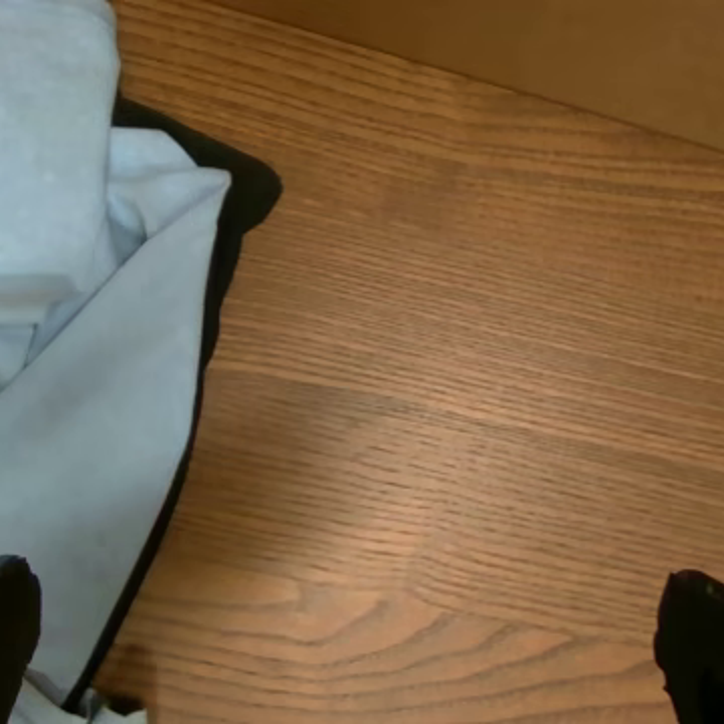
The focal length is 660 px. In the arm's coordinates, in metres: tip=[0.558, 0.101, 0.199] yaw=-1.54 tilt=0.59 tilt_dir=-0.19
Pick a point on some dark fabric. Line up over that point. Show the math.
Dark fabric: pixel (254, 194)
Going straight down, the gripper lands at: (283, 491)
Error right in the image ≈ -0.016 m
Error up in the image ≈ 0.134 m
Image right, in the arm's axes = (cos(yaw), sin(yaw)) = (cos(-1.54), sin(-1.54)) = (0.031, -1.000)
Image up, in the arm's axes = (-sin(yaw), cos(yaw)) = (1.000, 0.031)
Move = error right × image right + error up × image up = -0.016 × (0.031, -1.000) + 0.134 × (1.000, 0.031) = (0.134, 0.020) m
Target = tip + move = (0.558, 0.101) + (0.134, 0.020) = (0.692, 0.121) m
Distance to move = √(0.134² + 0.020²) = 0.135 m
Lined up before moving (within 0.02 m)? 0.135 ≥ 0.02, so no
